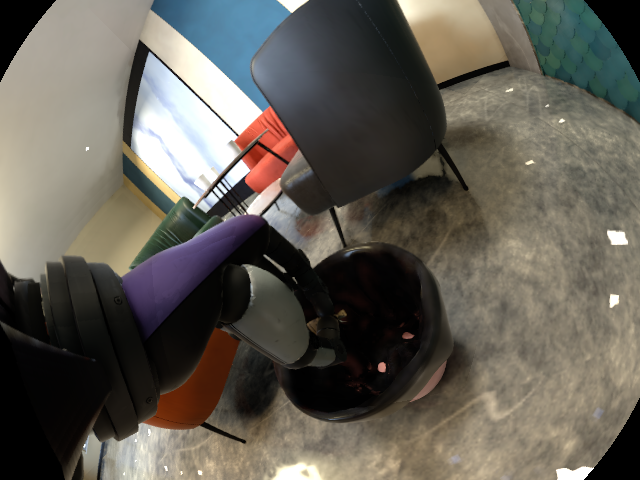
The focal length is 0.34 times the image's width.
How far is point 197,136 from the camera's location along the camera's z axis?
2597 mm

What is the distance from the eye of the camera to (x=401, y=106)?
412 mm

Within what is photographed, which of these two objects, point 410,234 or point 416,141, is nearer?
point 416,141

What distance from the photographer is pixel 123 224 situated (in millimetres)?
4552

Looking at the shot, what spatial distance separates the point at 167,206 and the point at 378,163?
6047mm

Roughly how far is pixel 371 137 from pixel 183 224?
1.734m

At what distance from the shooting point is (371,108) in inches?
16.14

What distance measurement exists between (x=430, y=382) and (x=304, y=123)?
23.37 inches

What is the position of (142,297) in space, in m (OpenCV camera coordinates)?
(-0.074, 0.024, 0.066)

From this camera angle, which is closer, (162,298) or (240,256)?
(162,298)

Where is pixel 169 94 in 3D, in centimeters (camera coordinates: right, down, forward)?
(-215.4, -208.3, 203.7)

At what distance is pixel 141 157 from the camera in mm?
3374

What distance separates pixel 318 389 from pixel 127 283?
33.8 centimetres

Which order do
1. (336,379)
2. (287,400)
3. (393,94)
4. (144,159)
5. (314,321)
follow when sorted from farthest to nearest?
1. (144,159)
2. (287,400)
3. (393,94)
4. (336,379)
5. (314,321)

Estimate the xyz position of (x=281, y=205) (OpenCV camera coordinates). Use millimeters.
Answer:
(-337, -302, 1844)

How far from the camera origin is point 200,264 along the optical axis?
0.102m

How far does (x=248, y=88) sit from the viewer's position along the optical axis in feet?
6.117

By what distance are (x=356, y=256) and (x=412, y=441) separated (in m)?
0.433

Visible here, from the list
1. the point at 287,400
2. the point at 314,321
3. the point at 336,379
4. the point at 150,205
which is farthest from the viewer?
the point at 150,205

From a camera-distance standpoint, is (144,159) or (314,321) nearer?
(314,321)

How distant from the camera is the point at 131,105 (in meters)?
2.246

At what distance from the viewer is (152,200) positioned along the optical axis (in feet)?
15.772

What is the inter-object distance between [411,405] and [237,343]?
49.5 cm
